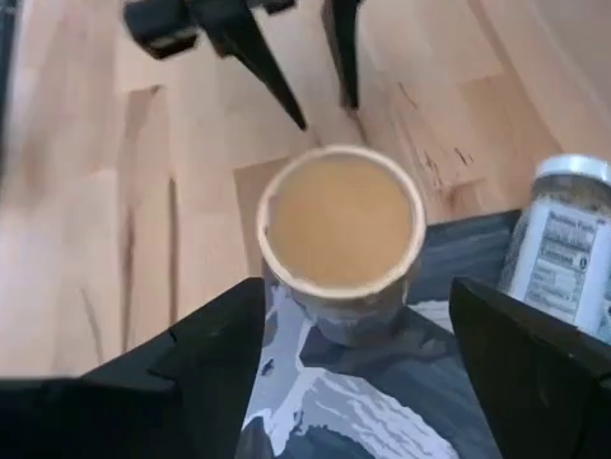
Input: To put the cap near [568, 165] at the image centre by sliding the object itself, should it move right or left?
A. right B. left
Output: B
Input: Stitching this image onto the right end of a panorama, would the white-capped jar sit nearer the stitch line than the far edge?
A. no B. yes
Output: A
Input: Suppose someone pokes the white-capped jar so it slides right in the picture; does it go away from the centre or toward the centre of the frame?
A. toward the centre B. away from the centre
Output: B
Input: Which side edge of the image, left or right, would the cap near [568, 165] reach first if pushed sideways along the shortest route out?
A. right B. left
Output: A
